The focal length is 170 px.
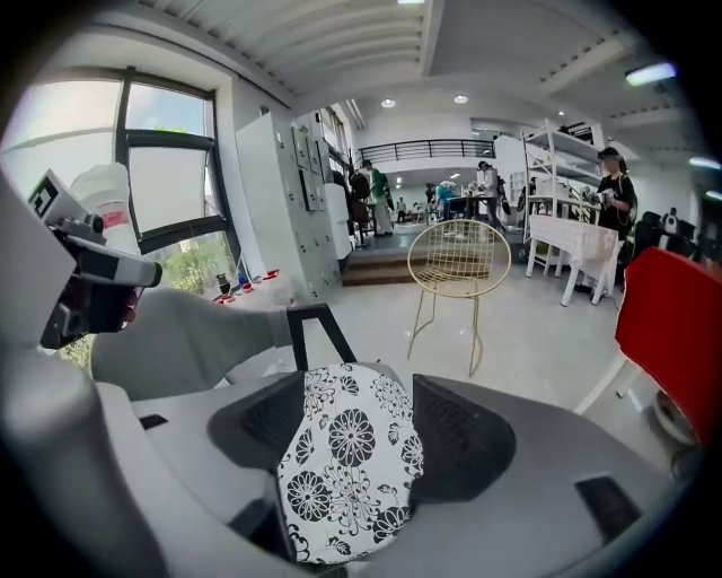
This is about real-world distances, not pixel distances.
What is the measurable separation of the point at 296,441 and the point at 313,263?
1.517 metres

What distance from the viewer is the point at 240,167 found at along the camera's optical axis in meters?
1.111

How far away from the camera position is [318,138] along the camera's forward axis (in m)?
1.669

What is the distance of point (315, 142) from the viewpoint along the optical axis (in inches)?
62.76

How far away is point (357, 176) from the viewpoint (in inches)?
96.43

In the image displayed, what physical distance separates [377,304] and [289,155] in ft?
5.195

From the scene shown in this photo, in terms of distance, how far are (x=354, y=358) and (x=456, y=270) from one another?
1875mm

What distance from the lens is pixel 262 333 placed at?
413 millimetres

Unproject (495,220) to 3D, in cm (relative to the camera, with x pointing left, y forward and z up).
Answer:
(-281.9, 279.4, 146.9)

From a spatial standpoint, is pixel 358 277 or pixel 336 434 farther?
pixel 358 277

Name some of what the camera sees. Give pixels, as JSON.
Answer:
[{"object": "cushion", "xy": [350, 452]}]

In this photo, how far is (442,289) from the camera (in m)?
1.670

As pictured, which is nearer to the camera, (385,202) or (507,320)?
(507,320)

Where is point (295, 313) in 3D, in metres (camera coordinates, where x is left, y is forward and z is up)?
(0.163, 0.419, -0.054)

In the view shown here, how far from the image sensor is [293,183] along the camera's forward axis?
1281 millimetres

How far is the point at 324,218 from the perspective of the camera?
185.3 cm

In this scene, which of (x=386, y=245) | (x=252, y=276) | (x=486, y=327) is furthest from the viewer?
(x=386, y=245)

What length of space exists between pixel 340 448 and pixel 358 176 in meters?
3.087
